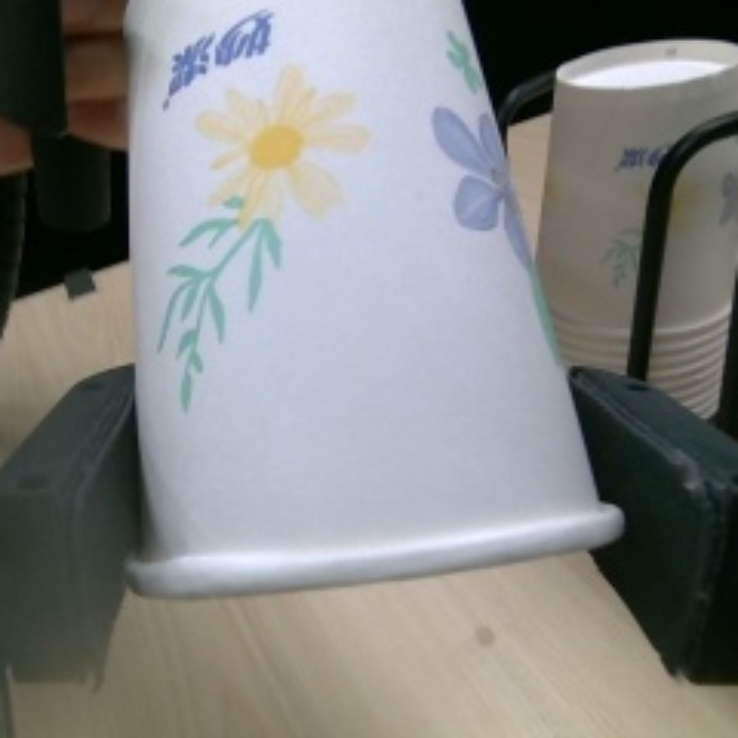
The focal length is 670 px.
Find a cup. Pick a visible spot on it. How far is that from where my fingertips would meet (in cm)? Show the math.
Where the fingertips would meet: pixel (352, 419), depth ≈ 11.2 cm
Cup: pixel (361, 438), depth ≈ 6.5 cm
Ahead = object depth - fingertip depth = 6.5 - 11.2 = -4.7 cm
Right of the fingertips ≈ -0.3 cm
Down from the fingertips ≈ -0.2 cm
Total distance = √(ahead² + right² + down²) = √((-4.7)² + (-0.3)² + (-0.2)²) = 4.7 cm
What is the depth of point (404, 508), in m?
0.06
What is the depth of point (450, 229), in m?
0.07
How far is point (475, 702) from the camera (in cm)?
19.1
